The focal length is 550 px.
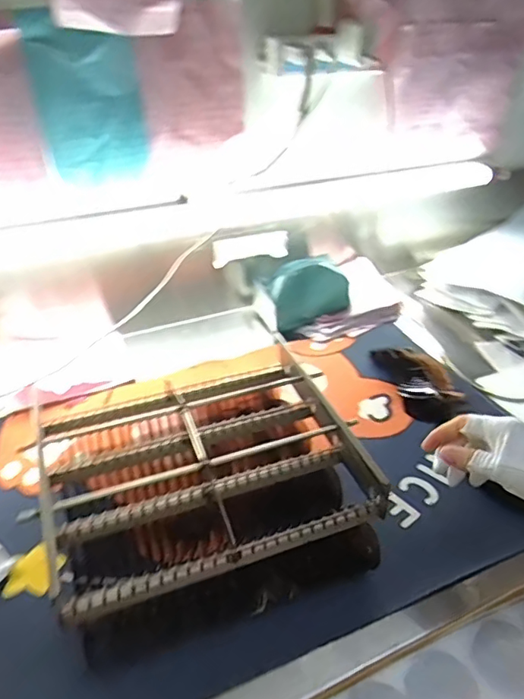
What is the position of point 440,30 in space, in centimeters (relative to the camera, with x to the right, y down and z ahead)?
(25.2, -44.9, 77.6)

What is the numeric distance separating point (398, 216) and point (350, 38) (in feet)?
1.579

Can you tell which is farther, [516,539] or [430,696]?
[516,539]

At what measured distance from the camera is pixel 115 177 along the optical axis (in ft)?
2.411

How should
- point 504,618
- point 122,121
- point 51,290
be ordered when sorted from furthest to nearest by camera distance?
point 51,290
point 122,121
point 504,618

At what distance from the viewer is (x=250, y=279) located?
949 mm

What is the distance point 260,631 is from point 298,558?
74 millimetres

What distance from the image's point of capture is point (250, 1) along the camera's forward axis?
76.6 centimetres

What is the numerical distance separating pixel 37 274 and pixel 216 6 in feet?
1.538

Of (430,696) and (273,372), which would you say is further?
(273,372)

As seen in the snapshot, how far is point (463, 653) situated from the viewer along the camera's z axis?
0.504 meters

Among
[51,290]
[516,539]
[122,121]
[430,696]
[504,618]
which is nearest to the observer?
[430,696]

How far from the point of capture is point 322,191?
119.7 cm

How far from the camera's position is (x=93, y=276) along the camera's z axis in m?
0.896

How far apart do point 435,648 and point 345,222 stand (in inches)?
29.52

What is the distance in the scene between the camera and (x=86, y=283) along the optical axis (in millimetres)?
897

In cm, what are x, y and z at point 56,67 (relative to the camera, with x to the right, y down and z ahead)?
(-24.2, -33.2, 64.9)

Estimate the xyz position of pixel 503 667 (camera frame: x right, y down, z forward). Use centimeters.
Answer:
(21.8, 28.7, 49.8)

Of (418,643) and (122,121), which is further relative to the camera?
(122,121)

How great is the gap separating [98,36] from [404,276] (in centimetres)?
66.1

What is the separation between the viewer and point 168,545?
0.555 m

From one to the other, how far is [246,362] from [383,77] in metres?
0.429

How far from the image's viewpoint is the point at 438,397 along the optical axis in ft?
2.557
